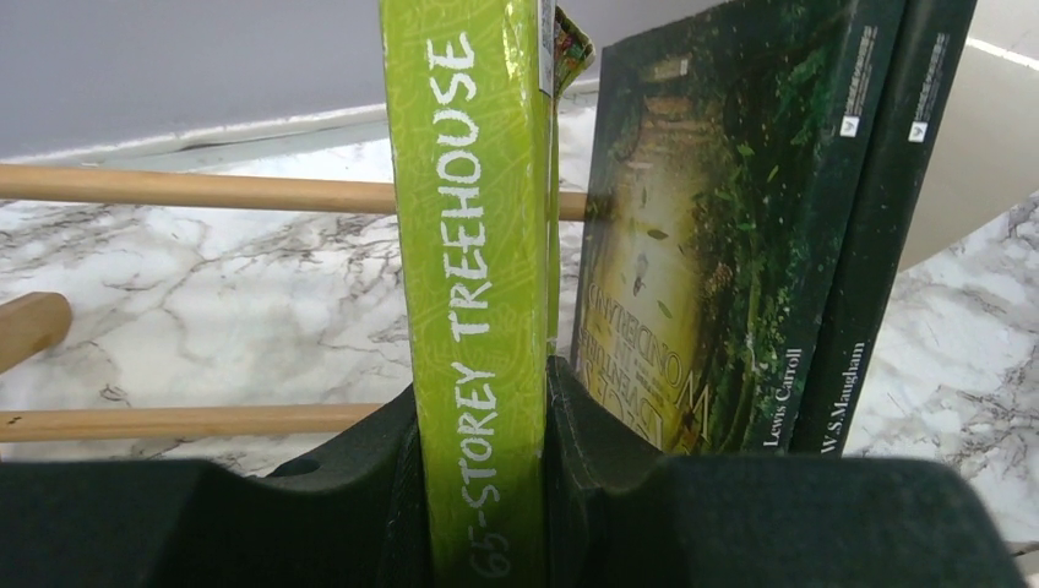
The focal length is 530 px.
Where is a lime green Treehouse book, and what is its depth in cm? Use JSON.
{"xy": [467, 48], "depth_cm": 7.5}
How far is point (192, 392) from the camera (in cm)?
31.3
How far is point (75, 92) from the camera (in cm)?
34.4
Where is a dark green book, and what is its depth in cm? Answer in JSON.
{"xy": [875, 214], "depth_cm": 12.3}
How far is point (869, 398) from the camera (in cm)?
39.1
